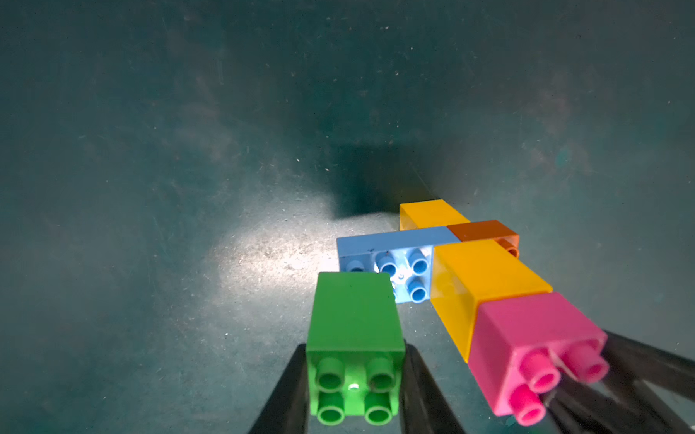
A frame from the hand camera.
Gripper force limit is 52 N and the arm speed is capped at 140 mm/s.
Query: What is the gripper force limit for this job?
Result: The gripper force limit is 52 N.
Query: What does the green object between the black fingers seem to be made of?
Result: It seems to be made of plastic.
Query: how far is it the green brick at column 353, row 310 to the spot at pixel column 46, row 267
Round it. Tell me briefly.
Result: My estimate is 20 cm.
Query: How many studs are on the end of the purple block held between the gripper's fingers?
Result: That block is green, with four studs.
Query: For this image, determine the depth of the green brick at column 353, row 310. Round it. Tell me briefly.
Result: Approximately 9 cm.
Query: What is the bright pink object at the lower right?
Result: A toy building brick
Query: Which has more distance from the camera: the spot at pixel column 306, row 419 or the spot at pixel column 192, row 210? Tell me briefly.
Result: the spot at pixel column 192, row 210
